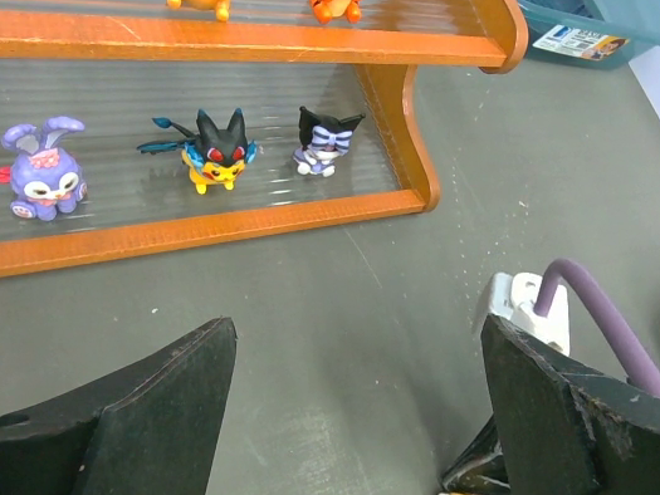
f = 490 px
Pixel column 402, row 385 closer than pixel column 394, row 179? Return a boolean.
true

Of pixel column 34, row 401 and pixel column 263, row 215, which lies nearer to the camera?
pixel column 34, row 401

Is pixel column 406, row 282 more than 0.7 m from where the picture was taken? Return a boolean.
false

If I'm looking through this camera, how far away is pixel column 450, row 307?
Pixel column 450, row 307 sits about 0.421 m away.

